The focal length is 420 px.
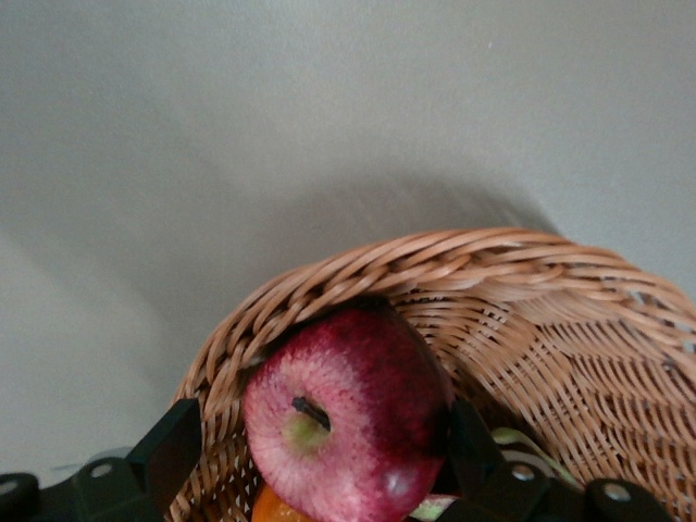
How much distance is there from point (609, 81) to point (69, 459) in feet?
1.102

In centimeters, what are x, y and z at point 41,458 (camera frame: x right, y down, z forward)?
(-17.3, 10.8, 23.4)

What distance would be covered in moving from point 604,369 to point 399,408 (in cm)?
11.6

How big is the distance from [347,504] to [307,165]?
0.451ft

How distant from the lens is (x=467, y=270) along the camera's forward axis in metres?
0.137

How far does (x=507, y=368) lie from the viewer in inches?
8.07

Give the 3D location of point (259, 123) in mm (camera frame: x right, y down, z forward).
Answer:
(-42, -64, 190)

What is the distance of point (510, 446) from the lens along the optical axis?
0.180m

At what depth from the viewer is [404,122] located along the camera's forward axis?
18.9cm

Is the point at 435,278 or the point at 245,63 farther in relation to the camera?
the point at 245,63

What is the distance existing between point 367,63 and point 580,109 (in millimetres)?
98

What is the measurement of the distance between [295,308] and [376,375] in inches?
1.35

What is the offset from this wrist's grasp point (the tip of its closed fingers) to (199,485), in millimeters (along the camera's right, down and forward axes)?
(-52, 28, 7)

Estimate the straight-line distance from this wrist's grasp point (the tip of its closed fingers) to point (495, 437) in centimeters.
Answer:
7.8

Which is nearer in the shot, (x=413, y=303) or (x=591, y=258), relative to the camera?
(x=591, y=258)

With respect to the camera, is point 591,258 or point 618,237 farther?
point 618,237

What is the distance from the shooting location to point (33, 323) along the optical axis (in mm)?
214

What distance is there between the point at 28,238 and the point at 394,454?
0.653ft

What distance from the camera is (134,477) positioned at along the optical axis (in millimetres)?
102

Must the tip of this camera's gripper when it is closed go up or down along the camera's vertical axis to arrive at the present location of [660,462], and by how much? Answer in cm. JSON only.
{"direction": "down", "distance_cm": 2.8}

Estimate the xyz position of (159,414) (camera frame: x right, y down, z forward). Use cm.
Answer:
(-10.4, 8.1, 22.7)

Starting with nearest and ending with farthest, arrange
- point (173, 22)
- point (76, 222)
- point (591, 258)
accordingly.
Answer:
1. point (591, 258)
2. point (173, 22)
3. point (76, 222)

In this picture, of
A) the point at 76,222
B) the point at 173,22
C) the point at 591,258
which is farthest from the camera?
the point at 76,222

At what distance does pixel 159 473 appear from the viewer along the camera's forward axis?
119 mm

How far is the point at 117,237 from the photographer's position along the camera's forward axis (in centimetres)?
20.3

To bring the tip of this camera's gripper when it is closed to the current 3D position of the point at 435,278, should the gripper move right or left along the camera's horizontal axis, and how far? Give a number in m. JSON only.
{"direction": "right", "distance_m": 0.037}

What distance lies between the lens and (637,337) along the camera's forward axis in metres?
0.153
